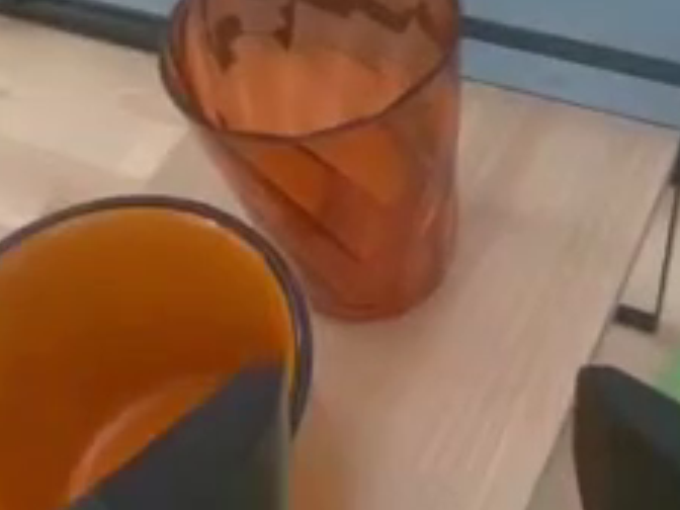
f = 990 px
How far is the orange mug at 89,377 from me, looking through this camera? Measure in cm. 31.7
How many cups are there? Two
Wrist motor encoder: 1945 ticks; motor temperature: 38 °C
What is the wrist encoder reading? 1945 ticks
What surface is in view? A light wood-look surface
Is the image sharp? No, it's rather blurry
